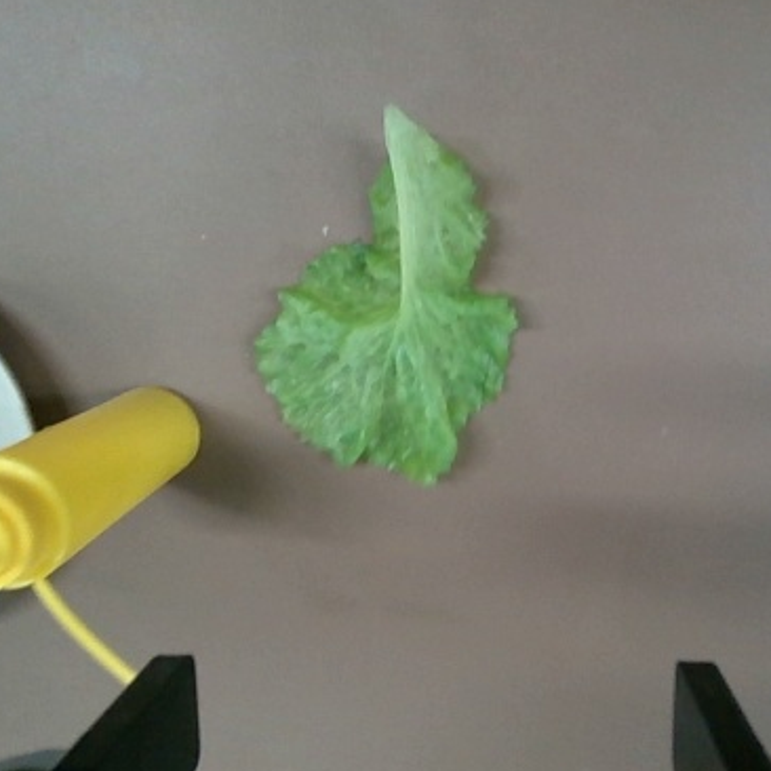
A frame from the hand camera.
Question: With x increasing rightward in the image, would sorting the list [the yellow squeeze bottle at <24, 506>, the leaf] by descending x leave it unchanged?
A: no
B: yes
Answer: A

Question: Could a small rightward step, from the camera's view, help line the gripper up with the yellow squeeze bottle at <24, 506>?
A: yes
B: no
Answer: B

